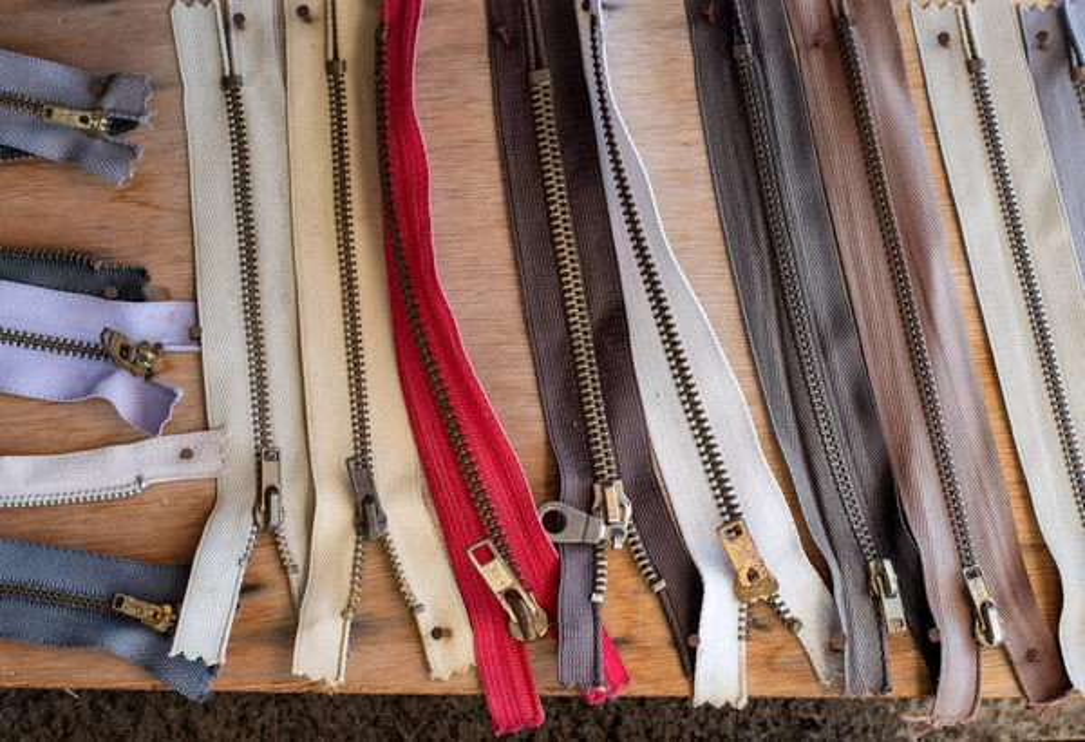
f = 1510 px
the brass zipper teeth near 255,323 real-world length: 15 centimeters
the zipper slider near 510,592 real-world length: 3 centimeters
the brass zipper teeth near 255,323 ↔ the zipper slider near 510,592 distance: 10 centimeters
